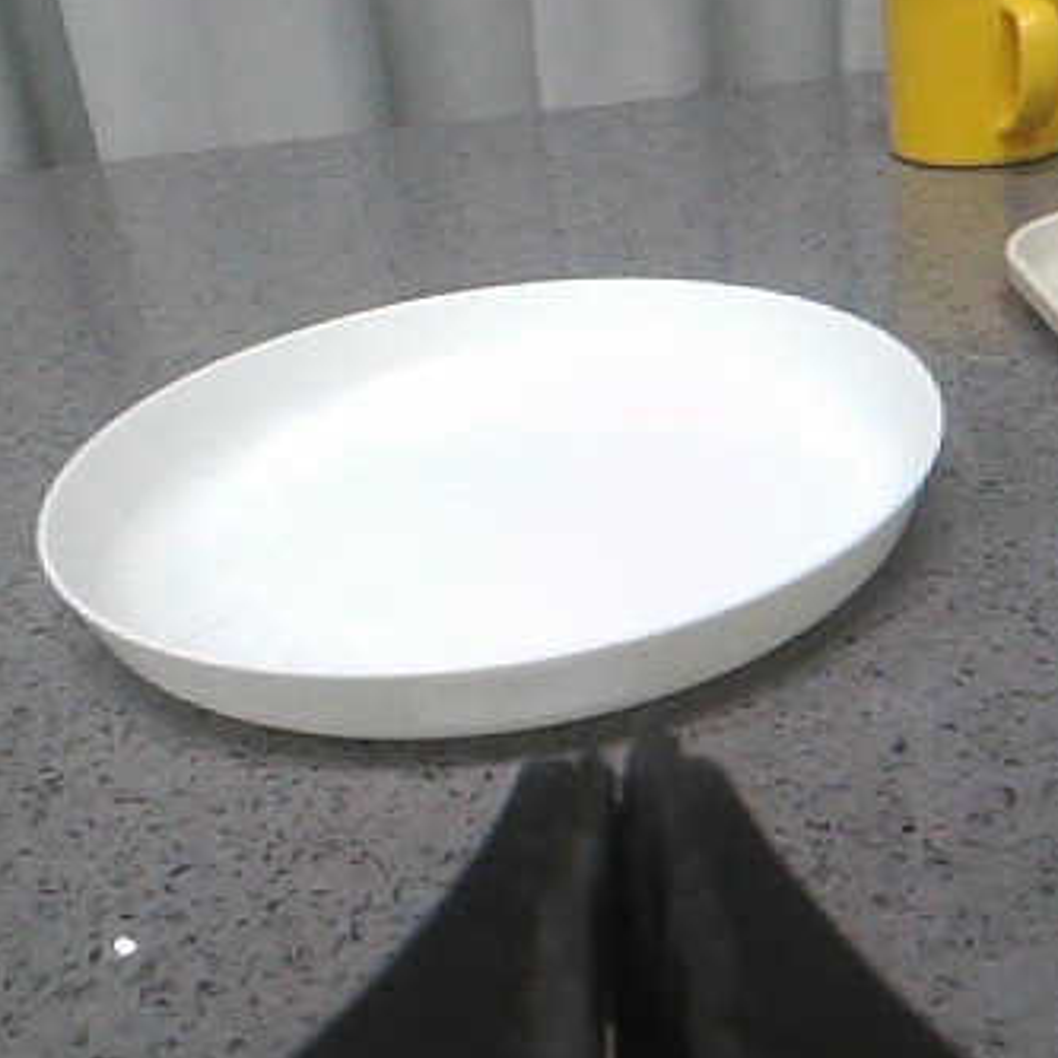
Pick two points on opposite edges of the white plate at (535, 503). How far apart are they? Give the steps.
True size ≈ 16.9 cm
Edge pixels: (45, 569), (936, 450)
Apparent size = √((936 - 45)² + (569 - 450)²) = 899 px
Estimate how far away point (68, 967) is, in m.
0.221
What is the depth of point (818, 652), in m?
0.273
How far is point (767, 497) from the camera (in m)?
0.325
